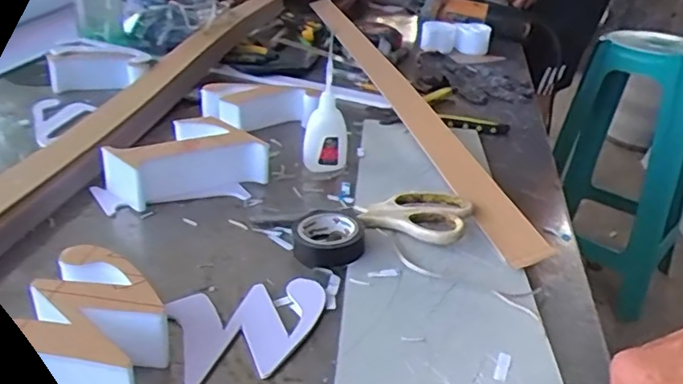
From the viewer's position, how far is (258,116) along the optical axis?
687mm

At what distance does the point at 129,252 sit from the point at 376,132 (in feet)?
1.107

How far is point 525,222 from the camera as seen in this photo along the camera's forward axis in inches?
20.70

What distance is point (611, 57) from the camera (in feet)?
4.940

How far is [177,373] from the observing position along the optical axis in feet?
1.185

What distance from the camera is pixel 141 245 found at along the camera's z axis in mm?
478

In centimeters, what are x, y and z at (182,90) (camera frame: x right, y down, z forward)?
(-19.1, -12.2, 72.7)

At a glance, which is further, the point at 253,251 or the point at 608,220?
the point at 608,220

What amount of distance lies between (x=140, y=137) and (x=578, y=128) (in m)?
1.313

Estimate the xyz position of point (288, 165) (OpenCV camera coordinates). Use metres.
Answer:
(-0.054, -0.028, 0.620)

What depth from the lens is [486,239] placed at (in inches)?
20.02

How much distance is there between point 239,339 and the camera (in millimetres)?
387

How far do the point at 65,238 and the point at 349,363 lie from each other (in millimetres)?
254

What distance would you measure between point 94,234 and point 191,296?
11.7 centimetres

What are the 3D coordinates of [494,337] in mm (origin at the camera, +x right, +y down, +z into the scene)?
(102, 97, 403)

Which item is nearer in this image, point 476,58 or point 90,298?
point 90,298

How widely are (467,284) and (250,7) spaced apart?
27.69 inches

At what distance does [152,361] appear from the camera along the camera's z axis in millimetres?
360

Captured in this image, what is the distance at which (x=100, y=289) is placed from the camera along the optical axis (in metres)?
0.360

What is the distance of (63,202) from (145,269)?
12.2cm

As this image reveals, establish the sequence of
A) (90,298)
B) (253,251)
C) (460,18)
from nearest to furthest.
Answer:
1. (90,298)
2. (253,251)
3. (460,18)

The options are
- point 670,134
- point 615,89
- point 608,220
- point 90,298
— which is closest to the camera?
point 90,298
